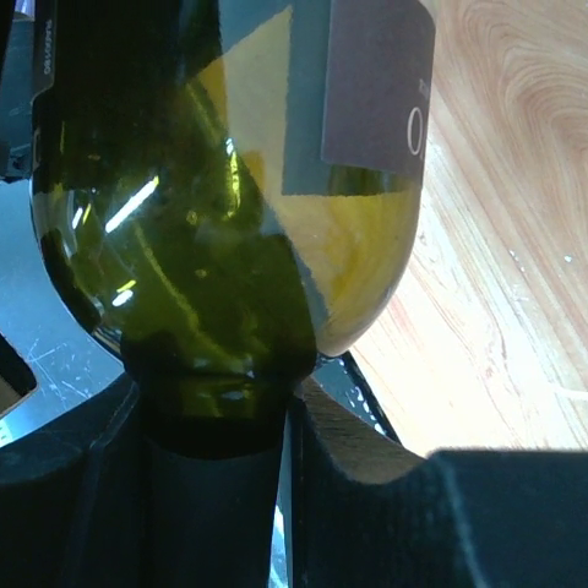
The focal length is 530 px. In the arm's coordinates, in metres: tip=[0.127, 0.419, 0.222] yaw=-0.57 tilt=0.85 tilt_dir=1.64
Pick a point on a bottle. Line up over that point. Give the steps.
Bottle: at (230, 115)
Spot straight below the gripper: (425, 263)
Gap right in the picture: about 0.034 m, after correcting for the viewing angle (in raw pixels, the point is left of the landing spot)
Gap up in the picture: about 0.061 m
Picture right, in the arm's axes = (cos(yaw), sin(yaw)) = (cos(-0.57), sin(-0.57)) = (0.842, -0.540)
Picture up, in the arm's axes = (-sin(yaw), cos(yaw)) = (0.540, 0.842)
Move = gap right * picture right + gap up * picture up = 0.034 * (0.842, -0.540) + 0.061 * (0.540, 0.842) = (0.062, 0.033) m
Goal = tip + move = (0.127, 0.419) + (0.062, 0.033) = (0.189, 0.452) m
Distance to move = sqrt(0.062^2 + 0.033^2) = 0.070 m
Lined up to begin with (within 0.02 m)? 0.070 >= 0.02, so no
